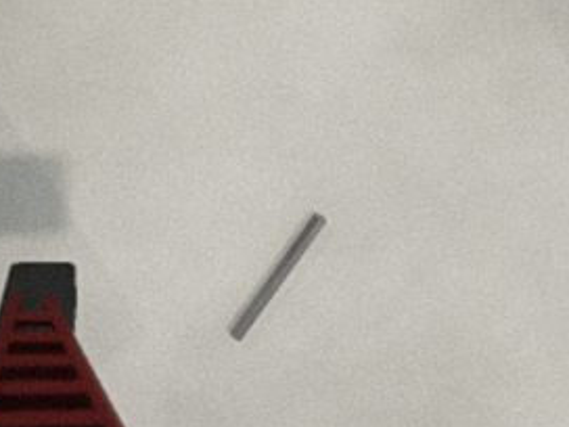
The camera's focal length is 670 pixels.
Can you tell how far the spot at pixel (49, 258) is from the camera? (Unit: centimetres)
13.2 cm
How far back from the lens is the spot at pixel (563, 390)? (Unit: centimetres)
18.2 cm
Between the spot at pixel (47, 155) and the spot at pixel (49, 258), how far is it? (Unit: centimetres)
2.2 cm
